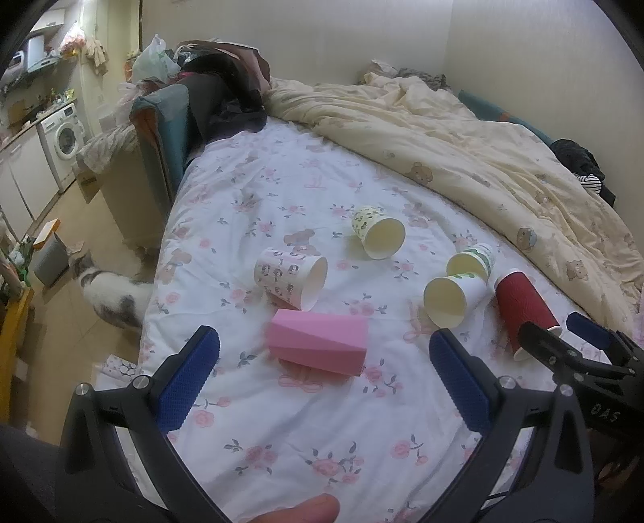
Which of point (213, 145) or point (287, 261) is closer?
point (287, 261)

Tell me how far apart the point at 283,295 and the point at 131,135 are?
0.672m

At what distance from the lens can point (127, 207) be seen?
2.115 feet

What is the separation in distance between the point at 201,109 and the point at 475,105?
1.410m

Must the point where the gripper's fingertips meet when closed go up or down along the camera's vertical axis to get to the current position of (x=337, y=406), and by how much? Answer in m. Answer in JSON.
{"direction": "down", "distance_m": 0.117}

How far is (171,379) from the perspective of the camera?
0.066 metres

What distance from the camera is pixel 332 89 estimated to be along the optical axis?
105.7 centimetres

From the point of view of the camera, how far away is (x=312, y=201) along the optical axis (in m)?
0.461

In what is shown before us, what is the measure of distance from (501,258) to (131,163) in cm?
95.4

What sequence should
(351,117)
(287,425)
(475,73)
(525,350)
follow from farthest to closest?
(475,73)
(351,117)
(525,350)
(287,425)

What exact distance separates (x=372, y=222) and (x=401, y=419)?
10.28 inches

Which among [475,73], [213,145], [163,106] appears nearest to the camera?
[163,106]

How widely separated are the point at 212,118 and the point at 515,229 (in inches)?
37.98

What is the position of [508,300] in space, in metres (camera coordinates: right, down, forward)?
(0.273, 0.063, 0.288)

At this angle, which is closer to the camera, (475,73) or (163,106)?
(163,106)

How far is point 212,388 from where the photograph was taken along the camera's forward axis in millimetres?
217

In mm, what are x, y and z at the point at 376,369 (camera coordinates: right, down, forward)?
(60, 127, 259)

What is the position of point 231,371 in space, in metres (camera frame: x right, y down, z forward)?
(-0.098, 0.122, 0.232)

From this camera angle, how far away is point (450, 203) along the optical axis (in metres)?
0.493

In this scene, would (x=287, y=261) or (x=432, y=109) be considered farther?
(x=432, y=109)

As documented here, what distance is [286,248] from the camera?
0.371 m

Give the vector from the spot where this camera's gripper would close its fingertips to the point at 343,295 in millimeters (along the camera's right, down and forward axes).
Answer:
(27, 14, 195)

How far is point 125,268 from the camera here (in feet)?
2.767

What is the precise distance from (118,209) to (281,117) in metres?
0.691

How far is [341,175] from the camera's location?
21.32 inches

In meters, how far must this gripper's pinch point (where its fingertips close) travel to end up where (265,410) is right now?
0.150

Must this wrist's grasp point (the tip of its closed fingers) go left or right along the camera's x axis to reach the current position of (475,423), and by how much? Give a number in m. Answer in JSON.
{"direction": "right", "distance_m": 0.052}
